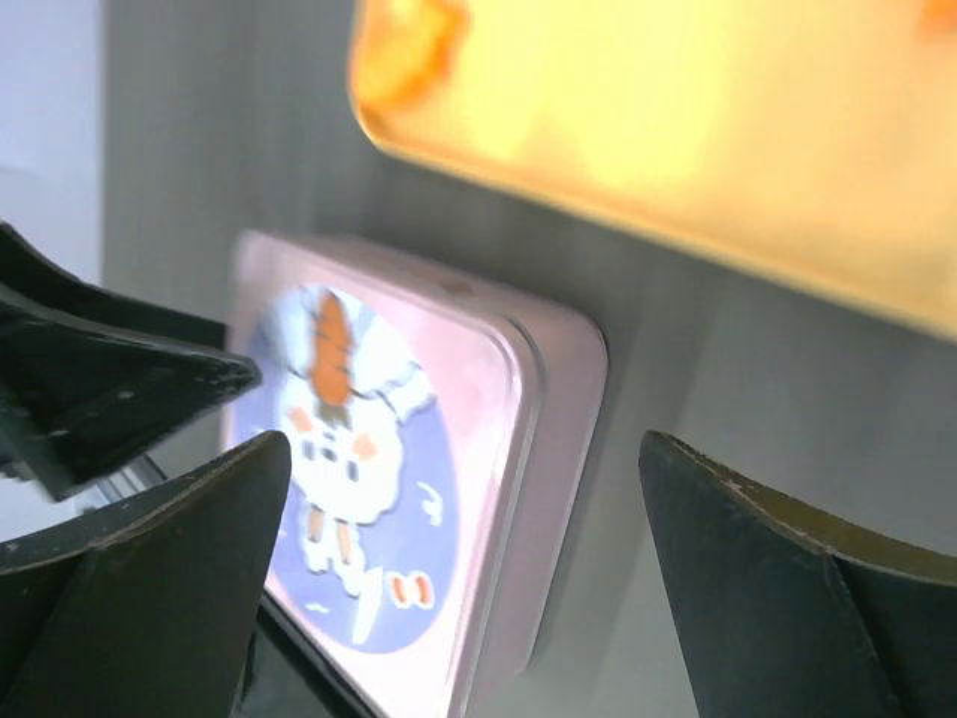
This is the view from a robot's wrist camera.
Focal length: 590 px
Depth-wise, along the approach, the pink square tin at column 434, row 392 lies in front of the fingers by 4.9 cm.
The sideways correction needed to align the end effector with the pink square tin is 1.2 cm left.
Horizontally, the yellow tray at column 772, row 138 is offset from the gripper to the right.
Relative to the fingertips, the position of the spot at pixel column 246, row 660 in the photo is lower.
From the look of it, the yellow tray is 18.5 cm from the camera.
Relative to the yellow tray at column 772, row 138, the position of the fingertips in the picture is lower.
